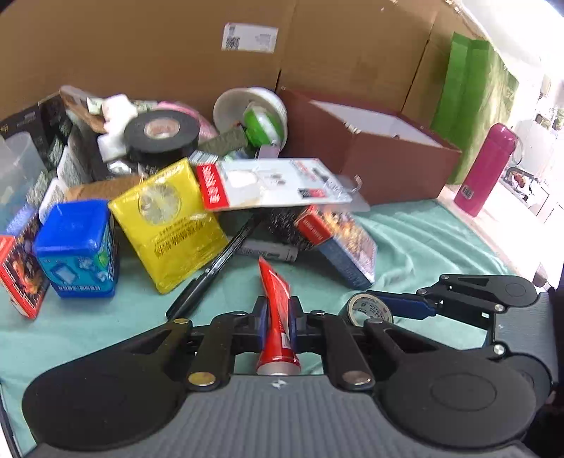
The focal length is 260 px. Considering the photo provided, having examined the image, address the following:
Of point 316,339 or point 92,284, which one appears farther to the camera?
point 92,284

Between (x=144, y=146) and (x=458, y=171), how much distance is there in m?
0.596

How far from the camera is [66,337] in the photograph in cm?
12.8

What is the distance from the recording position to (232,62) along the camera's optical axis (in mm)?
309

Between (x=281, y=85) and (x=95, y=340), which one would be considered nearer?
(x=95, y=340)

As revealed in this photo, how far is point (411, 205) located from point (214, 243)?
323 mm

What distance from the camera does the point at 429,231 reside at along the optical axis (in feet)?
1.079

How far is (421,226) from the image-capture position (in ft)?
1.090

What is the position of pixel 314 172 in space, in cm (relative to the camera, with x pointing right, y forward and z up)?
(3.6, 24.8, 6.3)

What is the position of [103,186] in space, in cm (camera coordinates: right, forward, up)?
(-13.8, 17.2, 4.1)

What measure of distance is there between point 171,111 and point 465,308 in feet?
1.056

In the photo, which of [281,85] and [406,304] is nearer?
[406,304]

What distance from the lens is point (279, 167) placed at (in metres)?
0.242

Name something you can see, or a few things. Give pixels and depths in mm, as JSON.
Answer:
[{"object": "large black tape roll", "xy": [160, 135], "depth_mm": 216}, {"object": "green cloth", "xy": [423, 239], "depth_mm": 308}, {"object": "flat blister card", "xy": [275, 183], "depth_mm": 220}, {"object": "black pen", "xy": [215, 267], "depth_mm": 190}, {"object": "dark red box", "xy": [387, 165], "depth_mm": 300}, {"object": "blue tub", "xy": [75, 246], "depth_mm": 128}]

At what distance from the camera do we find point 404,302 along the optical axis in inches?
6.88

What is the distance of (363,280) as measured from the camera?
22.0 centimetres

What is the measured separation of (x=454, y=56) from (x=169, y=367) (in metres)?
0.683

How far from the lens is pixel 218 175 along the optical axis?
0.699 feet
